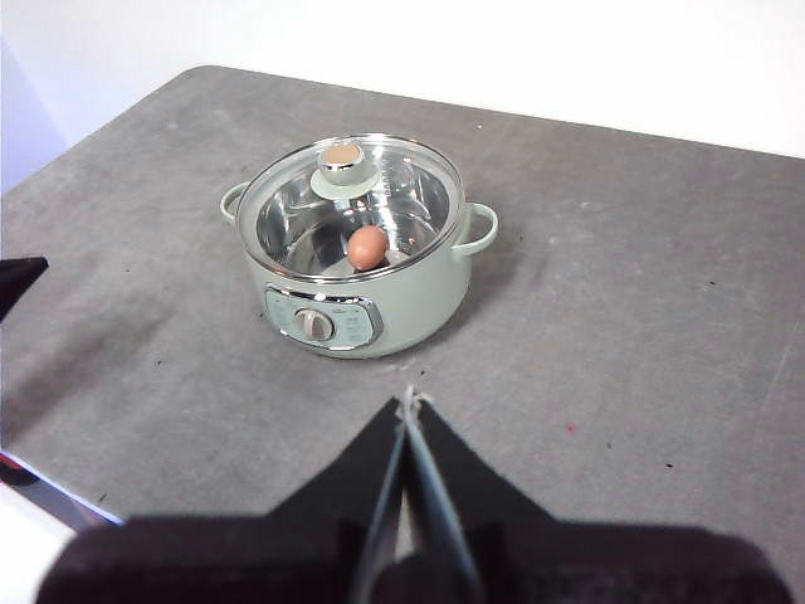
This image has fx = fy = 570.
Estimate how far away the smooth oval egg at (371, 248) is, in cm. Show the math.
Physical span ≈ 4.5 cm
Edges: (346, 248), (386, 248)
Span in pixels = 386 − 346 = 40 px
Distance from the camera = focal length × physical span ÷ span in pixels = 570 × 4.5 ÷ 40 = 64.1 cm
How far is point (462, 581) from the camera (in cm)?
7.6
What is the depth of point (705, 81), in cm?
77.1
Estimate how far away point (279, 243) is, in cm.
64.3
